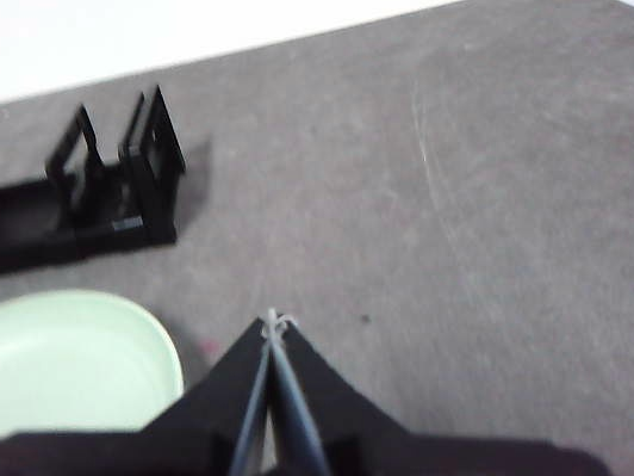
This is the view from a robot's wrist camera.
Along the line the hand is pointing, how far ahead of the fingertips does the green plate located at (23,388) lie, in inches? Number only. 5.4
How far to the left or right of where the gripper is pointing is the green plate located at (23,388), in inches? left: 5.6
Figure out if the end effector must move up or down in its own image frame to point at the green plate located at (23,388). down
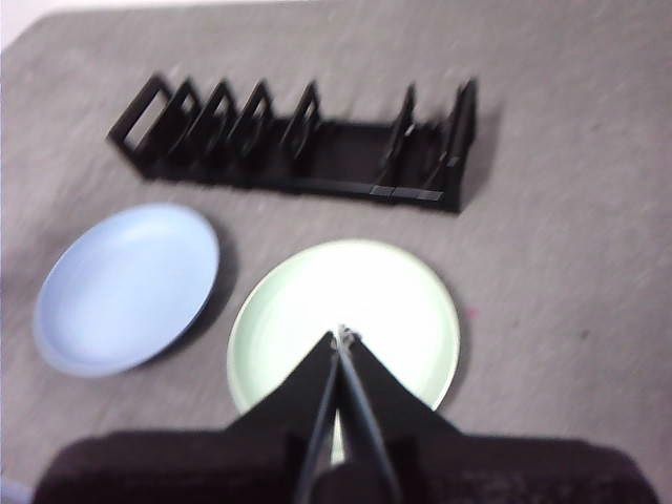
Along the line the hand is pointing, how far ahead of the fingertips does the rack located at (298,141) lie, in inches? Number only. 17.6
How far to the left or right of where the gripper is pointing is the rack located at (298,141), in inches? left: 2.1
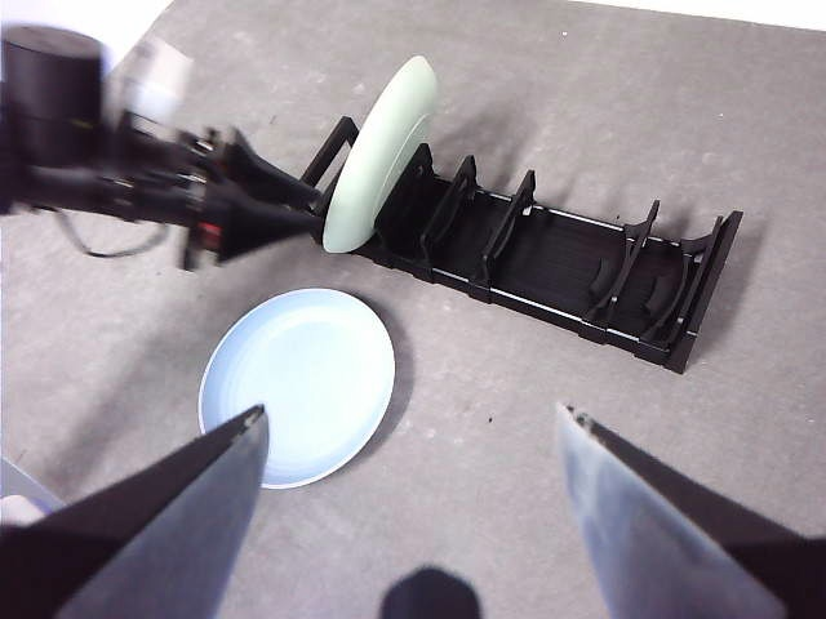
Along the line the hand is pointing, how far ahead of the fingertips does the whole rack located at (555,276) lie, in inches? Number only. 16.4
How far to the left or right of where the gripper is pointing is the green plate located at (381,147), in inches? left: 1.3
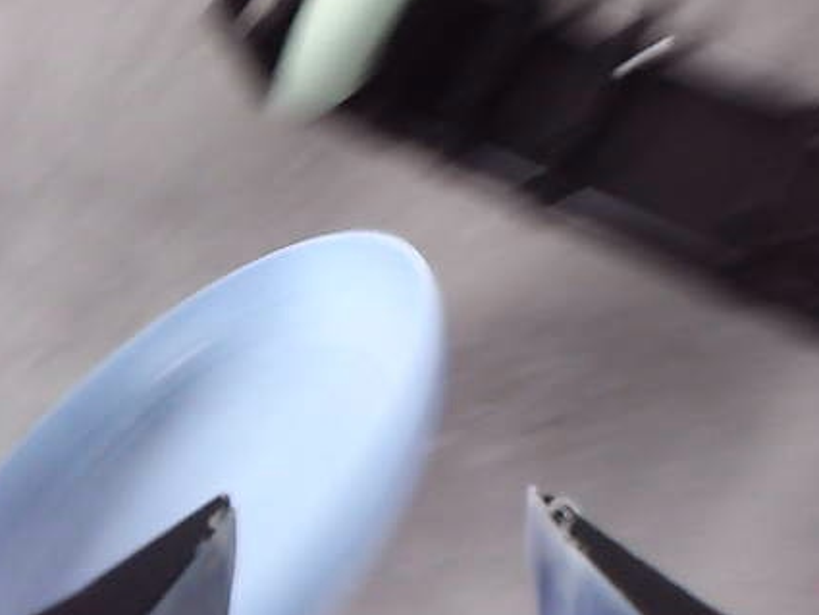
Along the line the hand is pointing, how far ahead of the fingertips does the blue plate located at (249,413) lie, in inches? Number only. 8.7
How far to the left or right of where the gripper is pointing is the rack located at (690,143), in inches? right: 6.5
